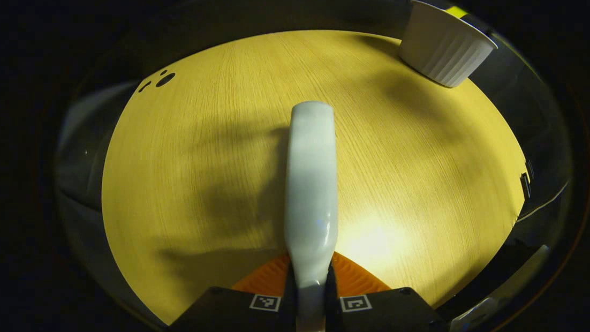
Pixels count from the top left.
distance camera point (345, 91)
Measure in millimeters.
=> Around 209 mm.
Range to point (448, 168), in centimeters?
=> Around 16.0 cm.
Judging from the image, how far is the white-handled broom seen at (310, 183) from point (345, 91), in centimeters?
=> Around 17.2 cm.
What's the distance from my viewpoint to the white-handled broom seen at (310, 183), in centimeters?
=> Around 11.4 cm.
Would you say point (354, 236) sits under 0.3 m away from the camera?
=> Yep.
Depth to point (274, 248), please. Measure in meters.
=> Around 0.143 m.
